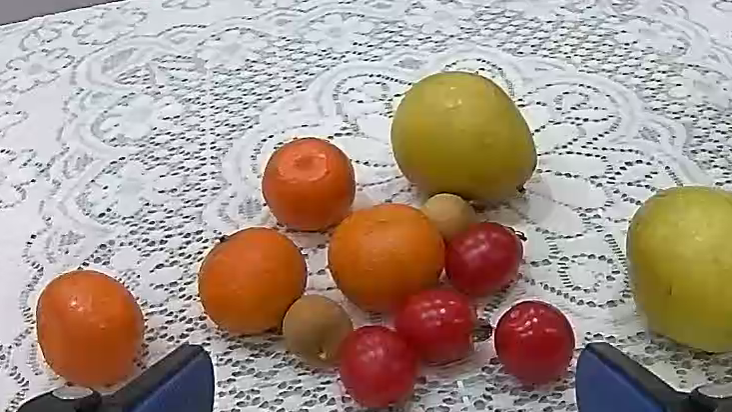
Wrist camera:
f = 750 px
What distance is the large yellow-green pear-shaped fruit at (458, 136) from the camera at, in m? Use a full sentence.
From the viewpoint of this photo, the large yellow-green pear-shaped fruit at (458, 136) is 0.333m away.
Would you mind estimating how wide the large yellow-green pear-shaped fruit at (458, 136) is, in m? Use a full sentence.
To fit around the large yellow-green pear-shaped fruit at (458, 136), the fingers should spread 0.067m.
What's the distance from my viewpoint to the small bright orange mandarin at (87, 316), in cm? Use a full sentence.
The distance between the lens and the small bright orange mandarin at (87, 316) is 26.9cm.
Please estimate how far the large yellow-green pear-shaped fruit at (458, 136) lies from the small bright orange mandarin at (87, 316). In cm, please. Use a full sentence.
In the real scene, the large yellow-green pear-shaped fruit at (458, 136) and the small bright orange mandarin at (87, 316) are separated by 17.6cm, point to point.
